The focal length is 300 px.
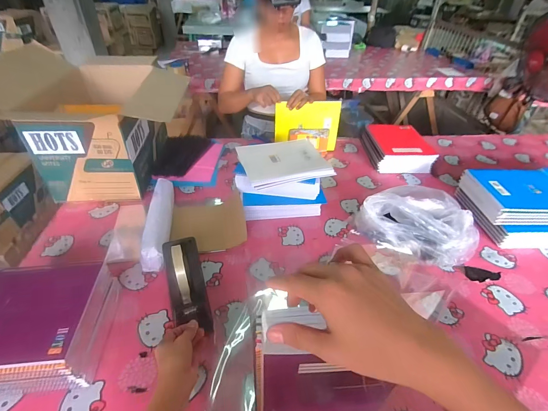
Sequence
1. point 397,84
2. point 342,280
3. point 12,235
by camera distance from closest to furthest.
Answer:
point 342,280
point 12,235
point 397,84

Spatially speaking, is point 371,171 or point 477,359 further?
point 371,171

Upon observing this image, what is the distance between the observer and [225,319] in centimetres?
67.4

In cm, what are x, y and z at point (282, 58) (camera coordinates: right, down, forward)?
(3.7, -61.7, 124.4)

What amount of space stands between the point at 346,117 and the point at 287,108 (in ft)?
5.536

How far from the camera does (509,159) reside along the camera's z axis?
1300 mm

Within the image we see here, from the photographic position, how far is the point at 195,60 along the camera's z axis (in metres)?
2.441

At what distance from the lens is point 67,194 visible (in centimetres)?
95.3

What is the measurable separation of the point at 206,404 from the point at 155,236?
392mm

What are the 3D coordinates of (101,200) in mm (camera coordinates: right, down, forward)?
(-565, -16, 969)

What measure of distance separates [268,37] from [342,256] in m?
1.149

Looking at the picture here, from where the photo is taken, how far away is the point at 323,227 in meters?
0.908

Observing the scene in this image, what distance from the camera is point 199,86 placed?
2136mm

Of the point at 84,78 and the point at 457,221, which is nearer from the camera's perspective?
the point at 457,221

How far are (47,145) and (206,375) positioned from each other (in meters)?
0.767

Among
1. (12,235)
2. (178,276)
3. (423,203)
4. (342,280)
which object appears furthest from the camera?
(12,235)

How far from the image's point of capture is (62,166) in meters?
0.907

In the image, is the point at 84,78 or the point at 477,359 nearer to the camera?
the point at 477,359

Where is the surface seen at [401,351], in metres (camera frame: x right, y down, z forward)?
(0.092, 0.106, 0.215)

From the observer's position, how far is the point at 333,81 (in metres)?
2.201

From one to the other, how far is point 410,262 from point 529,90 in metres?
2.022

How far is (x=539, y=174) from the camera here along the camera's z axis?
3.134 ft

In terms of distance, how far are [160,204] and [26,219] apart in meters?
1.907
